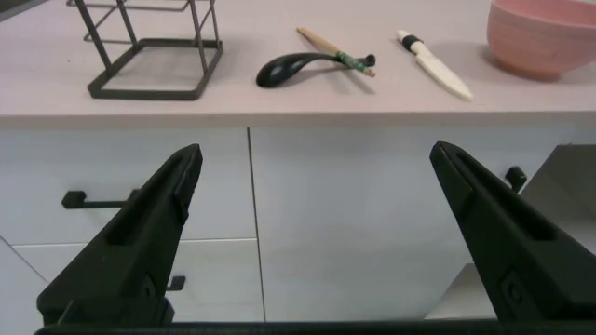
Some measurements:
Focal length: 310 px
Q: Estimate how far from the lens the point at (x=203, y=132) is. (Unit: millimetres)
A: ~331 mm.
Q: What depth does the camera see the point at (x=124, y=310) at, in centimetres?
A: ~6.4 cm.
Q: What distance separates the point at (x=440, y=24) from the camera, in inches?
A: ~22.5 in.
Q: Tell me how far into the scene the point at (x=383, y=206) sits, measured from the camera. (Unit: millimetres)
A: ~440 mm.
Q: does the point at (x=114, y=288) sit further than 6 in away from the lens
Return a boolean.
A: False
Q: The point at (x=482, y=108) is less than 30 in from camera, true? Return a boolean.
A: True
